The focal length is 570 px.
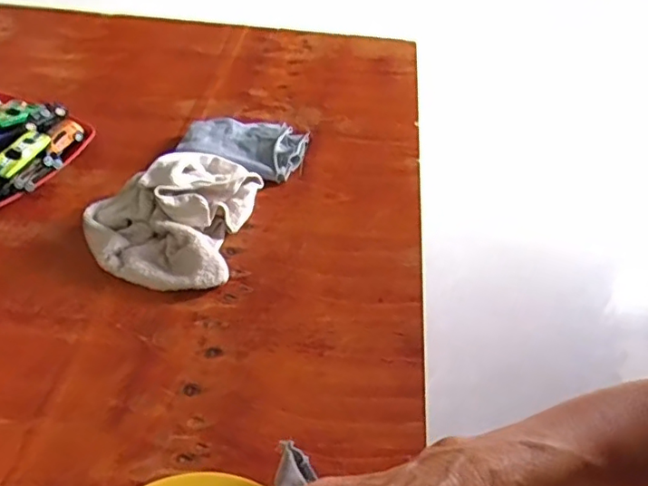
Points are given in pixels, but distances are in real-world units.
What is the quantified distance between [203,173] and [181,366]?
213mm

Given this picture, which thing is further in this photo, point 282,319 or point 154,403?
point 282,319

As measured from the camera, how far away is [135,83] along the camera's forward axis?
0.808 meters

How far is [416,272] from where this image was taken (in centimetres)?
55.3

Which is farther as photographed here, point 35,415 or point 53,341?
point 53,341

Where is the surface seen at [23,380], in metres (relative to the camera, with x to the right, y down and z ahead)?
(-0.240, 0.110, 0.464)

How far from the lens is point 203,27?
902mm

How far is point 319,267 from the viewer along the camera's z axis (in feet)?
1.842

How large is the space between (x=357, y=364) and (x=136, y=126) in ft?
1.412

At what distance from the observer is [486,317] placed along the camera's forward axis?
128.8 centimetres

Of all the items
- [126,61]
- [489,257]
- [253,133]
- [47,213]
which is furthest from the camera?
[489,257]

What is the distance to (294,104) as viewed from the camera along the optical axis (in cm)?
76.6

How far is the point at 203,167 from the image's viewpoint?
2.047 ft

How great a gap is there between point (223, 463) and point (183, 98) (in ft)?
1.675

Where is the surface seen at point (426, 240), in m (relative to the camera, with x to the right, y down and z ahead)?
(0.218, -0.005, 1.189)

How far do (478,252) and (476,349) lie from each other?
278 mm

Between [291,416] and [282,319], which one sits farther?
[282,319]

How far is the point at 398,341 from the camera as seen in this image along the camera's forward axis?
49.7 centimetres

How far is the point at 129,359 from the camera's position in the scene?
1.576ft

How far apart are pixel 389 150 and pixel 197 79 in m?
0.300

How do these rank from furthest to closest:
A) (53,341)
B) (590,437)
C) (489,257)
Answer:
(489,257), (53,341), (590,437)

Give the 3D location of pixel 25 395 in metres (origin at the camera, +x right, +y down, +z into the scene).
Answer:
(-0.232, 0.119, 0.454)

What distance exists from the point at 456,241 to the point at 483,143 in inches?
8.94
